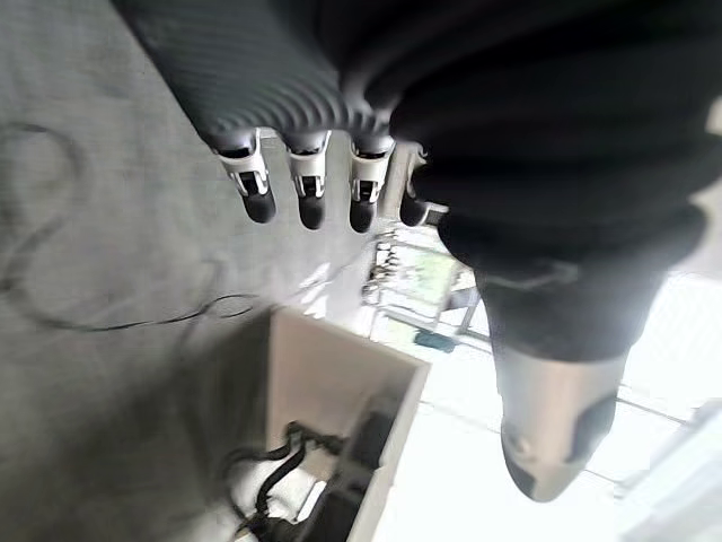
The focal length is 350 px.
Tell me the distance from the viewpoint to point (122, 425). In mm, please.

roughly 941 millimeters

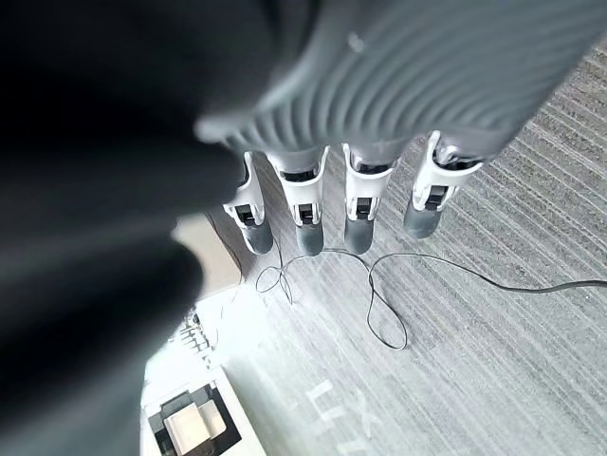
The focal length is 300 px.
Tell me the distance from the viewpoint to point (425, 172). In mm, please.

roughly 121 millimeters

